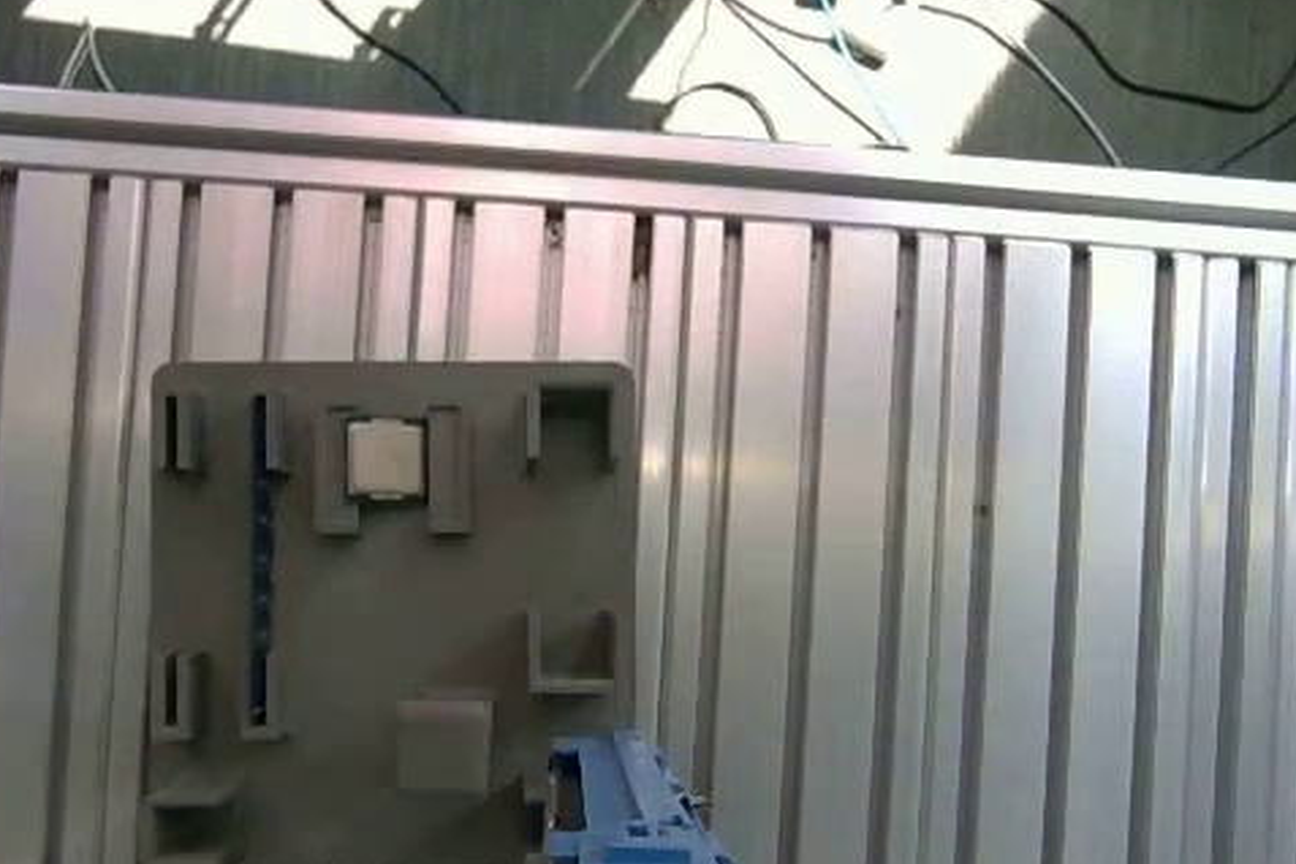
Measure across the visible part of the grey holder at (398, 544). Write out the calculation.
Real span ≈ 20.6 cm
Edge pixels: (154, 612), (632, 621)
Apparent span = √((632 - 154)² + (621 - 612)²) = 478 px
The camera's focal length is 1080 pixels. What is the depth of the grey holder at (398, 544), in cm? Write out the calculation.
Distance = focal length × real span / apparent span = 1080 × 20.6 / 478 = 46.5 cm
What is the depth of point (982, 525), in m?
0.490
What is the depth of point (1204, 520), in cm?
48.9
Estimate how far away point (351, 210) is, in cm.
47.5
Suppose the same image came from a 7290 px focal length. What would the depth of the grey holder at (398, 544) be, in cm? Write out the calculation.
Distance = focal length × real span / apparent span = 7290 × 20.6 / 478 = 314.2 cm
